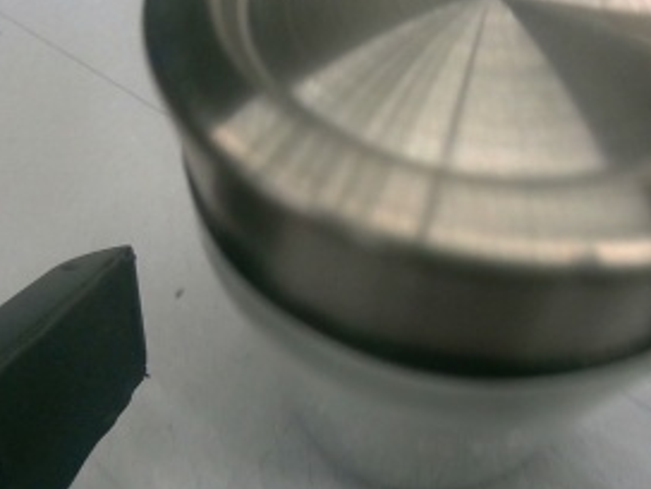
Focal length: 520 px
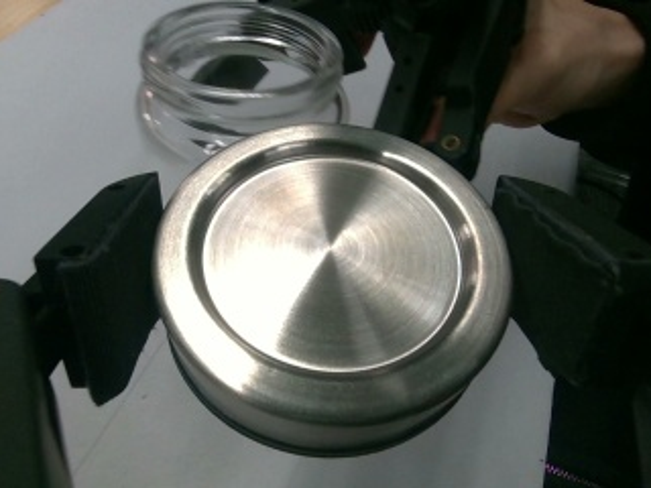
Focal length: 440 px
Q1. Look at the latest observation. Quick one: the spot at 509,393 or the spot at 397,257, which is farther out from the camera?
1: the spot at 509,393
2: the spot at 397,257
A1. 1

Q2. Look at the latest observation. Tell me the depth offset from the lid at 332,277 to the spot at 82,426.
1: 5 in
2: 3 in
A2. 1

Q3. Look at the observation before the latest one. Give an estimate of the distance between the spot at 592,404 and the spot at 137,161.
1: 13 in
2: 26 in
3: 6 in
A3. 3

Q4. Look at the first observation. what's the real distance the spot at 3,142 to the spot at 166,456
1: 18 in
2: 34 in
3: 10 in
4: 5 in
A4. 4

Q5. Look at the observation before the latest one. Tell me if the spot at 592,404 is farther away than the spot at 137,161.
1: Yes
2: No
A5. 2

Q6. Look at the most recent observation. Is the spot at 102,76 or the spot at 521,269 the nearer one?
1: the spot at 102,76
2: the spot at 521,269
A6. 2

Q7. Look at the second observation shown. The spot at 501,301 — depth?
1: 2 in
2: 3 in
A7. 2

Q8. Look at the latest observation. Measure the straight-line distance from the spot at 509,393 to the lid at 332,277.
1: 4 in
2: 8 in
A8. 2

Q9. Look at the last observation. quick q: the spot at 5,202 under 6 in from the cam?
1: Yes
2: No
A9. 2

